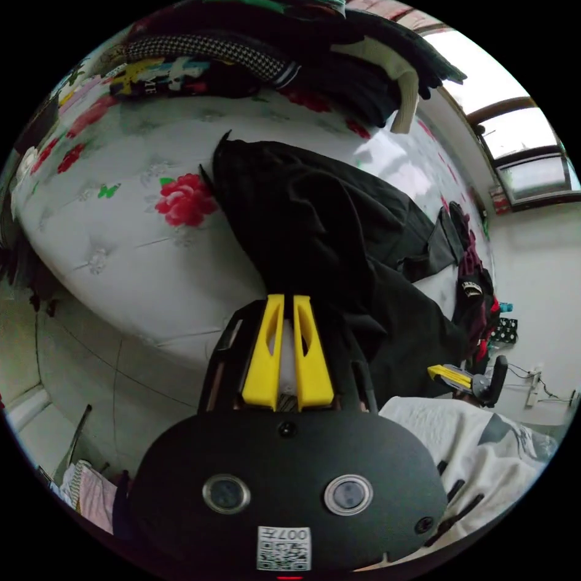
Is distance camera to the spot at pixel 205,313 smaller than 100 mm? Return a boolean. false
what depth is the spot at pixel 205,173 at Roughly 218 mm.
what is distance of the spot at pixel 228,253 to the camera Estimated at 225 mm.
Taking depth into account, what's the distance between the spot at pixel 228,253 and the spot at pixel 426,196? 723 mm
